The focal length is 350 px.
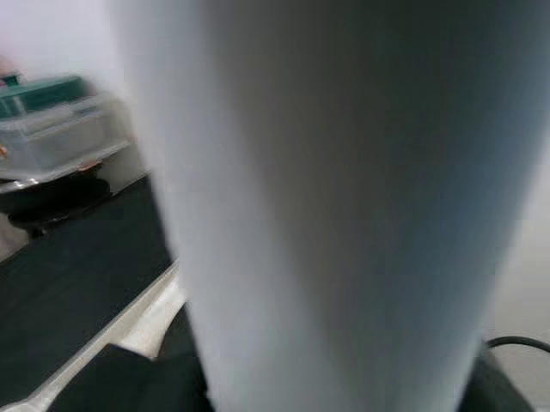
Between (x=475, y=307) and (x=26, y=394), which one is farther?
(x=26, y=394)

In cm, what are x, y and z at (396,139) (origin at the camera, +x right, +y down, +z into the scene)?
(2.1, -1.2, 6.1)

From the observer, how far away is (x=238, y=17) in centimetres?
10.4

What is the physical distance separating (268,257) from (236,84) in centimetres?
6.0

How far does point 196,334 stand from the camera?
7.3 centimetres

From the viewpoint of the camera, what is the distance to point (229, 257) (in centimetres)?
6.9

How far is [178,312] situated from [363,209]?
0.169ft

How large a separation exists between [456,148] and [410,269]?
2.7 cm

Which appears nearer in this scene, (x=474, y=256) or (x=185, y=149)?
(x=474, y=256)

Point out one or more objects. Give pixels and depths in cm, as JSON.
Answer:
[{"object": "leg", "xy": [343, 206], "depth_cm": 6.1}]

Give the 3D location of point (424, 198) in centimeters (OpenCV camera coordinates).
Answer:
(2.7, -0.2, 6.3)

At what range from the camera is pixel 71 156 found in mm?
783

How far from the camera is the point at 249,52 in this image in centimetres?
10.0

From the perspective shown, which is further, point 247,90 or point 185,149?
point 185,149

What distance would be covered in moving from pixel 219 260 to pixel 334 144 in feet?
0.106

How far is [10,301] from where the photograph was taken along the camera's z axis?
1.834 ft

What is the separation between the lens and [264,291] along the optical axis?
6.3 centimetres

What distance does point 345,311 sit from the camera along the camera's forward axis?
0.198 feet
